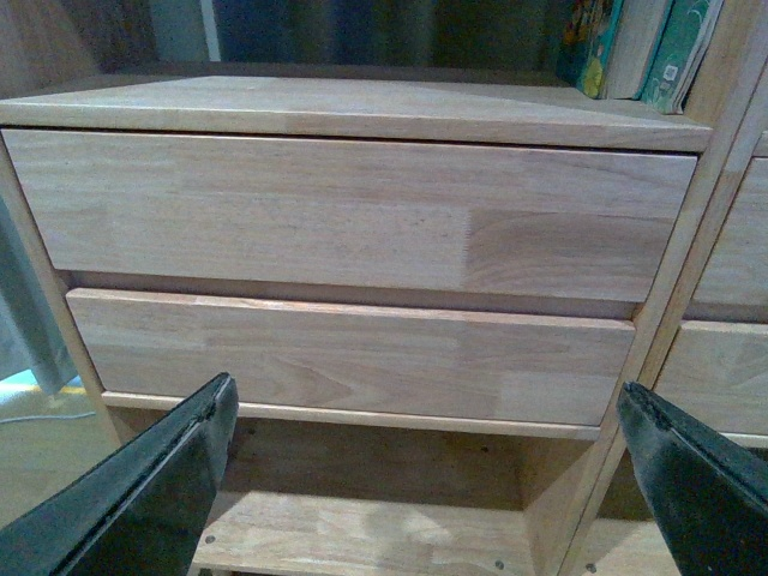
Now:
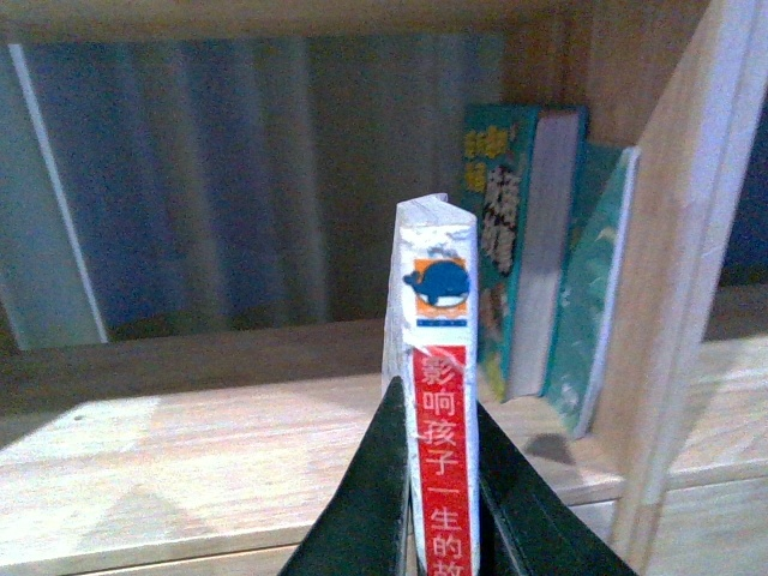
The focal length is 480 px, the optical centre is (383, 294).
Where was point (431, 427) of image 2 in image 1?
moved
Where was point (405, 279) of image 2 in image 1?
moved
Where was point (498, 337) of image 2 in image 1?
[604, 27]
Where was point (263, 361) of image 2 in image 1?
[368, 76]
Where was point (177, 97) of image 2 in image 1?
out of view
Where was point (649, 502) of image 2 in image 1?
[734, 168]
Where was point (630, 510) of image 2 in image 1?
[712, 173]
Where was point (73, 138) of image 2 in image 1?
out of view
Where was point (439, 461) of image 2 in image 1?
moved
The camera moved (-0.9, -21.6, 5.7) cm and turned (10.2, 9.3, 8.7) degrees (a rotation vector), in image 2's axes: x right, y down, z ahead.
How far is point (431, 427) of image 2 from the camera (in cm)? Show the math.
Same point in image 1: it moved, so can't triangulate
Depth ≈ 6.5 cm
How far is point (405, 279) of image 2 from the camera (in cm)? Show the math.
Same point in image 1: it moved, so can't triangulate
Depth ≈ 6.3 cm
